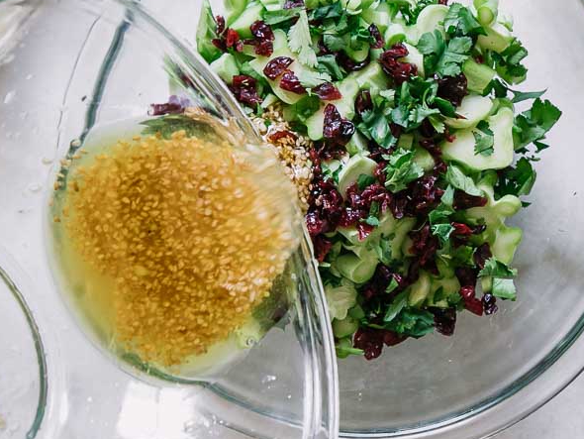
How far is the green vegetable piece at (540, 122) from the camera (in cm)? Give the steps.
Edges: (537, 98), (537, 150)
True size ≈ 2.2 cm
Apparent size = 150 - 98 = 52 px
Focal length ≈ 1290 px
Depth = focal length · true size / apparent size = 1290 · 2.2 / 52 = 54.6 cm
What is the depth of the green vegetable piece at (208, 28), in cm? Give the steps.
Edges: (204, 1), (215, 60)
True size ≈ 2.5 cm
Apparent size = √((215 - 204)² + (60 - 1)²) = 60 px
Depth = focal length · true size / apparent size = 1290 · 2.5 / 60 = 53.8 cm
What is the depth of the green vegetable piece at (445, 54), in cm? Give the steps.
Edges: (417, 46), (472, 46)
True size ≈ 2.2 cm
Apparent size = 472 - 417 = 55 px
Depth = focal length · true size / apparent size = 1290 · 2.2 / 55 = 51.6 cm
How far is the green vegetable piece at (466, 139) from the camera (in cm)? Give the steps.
Edges: (442, 155), (513, 118)
True size ≈ 3.3 cm
Apparent size = √((513 - 442)² + (155 - 118)²) = 80 px
Depth = focal length · true size / apparent size = 1290 · 3.3 / 80 = 53.2 cm
